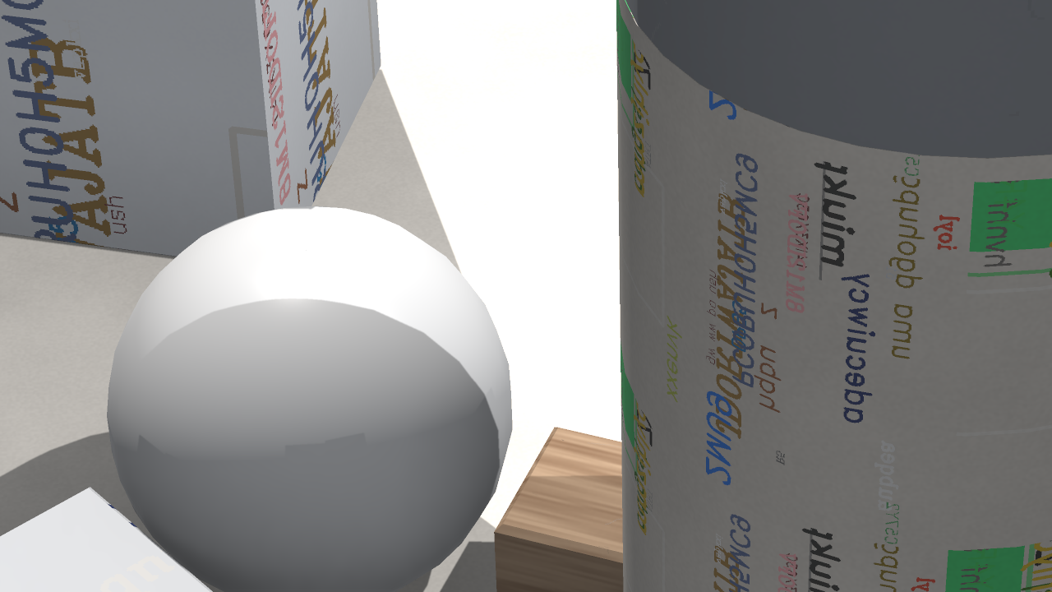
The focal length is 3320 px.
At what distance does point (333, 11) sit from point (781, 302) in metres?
0.245

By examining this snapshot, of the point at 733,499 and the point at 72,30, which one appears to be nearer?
the point at 733,499

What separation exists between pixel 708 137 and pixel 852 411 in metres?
0.040

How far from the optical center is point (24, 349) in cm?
61.5

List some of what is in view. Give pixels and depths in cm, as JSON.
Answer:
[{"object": "ball", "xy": [310, 404], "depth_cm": 51.5}]

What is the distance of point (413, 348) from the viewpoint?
52.2 cm

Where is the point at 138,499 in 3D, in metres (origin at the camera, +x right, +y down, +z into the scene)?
(-0.062, 0.033, 0.534)

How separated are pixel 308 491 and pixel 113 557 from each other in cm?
3.5

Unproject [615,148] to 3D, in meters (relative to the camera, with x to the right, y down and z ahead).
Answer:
(0.018, -0.029, 0.660)

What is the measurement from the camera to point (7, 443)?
59.4cm

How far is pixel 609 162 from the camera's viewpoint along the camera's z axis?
0.656 meters

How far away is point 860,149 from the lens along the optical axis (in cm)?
39.5

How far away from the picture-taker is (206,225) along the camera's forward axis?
0.628 meters

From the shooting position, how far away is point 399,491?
1.710ft

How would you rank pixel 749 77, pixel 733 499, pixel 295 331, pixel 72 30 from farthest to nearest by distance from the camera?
pixel 72 30, pixel 295 331, pixel 733 499, pixel 749 77

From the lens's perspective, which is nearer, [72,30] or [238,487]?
[238,487]

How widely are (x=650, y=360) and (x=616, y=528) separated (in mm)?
91

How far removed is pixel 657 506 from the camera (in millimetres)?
460
